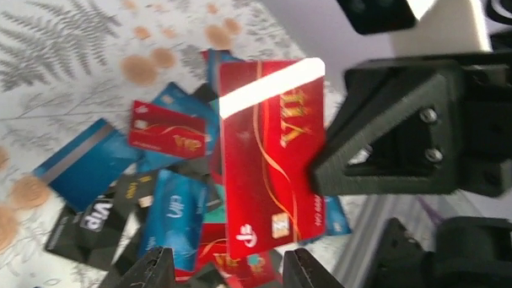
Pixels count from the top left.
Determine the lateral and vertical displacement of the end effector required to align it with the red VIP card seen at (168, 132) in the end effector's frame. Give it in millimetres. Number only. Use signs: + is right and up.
(-63, -86)
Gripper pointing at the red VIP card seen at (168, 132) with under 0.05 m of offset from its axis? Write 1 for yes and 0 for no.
0
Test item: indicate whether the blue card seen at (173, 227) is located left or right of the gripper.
left
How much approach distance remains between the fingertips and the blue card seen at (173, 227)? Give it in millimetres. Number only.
196
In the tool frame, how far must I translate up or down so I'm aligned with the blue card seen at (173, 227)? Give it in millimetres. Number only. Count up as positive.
-146
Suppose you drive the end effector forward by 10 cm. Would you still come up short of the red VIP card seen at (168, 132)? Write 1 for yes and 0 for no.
1
